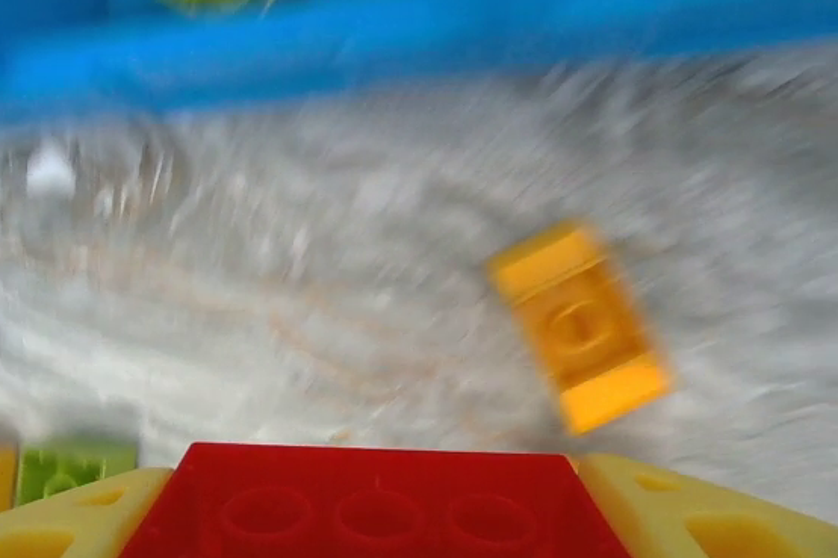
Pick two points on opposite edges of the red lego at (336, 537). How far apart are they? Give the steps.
Real span ≈ 5.9 cm
Endpoints: (132, 537), (614, 537)
Apparent span = 614 − 132 = 482 px
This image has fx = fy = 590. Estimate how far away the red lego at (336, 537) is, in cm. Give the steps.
Distance from the camera = focal length × real span / apparent span = 590 × 5.9 / 482 = 7.2 cm
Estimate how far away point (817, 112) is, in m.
0.187
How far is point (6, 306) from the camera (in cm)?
22.7
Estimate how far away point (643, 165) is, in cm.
19.4
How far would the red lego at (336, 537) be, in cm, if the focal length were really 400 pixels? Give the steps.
Distance from the camera = focal length × real span / apparent span = 400 × 5.9 / 482 = 4.9 cm
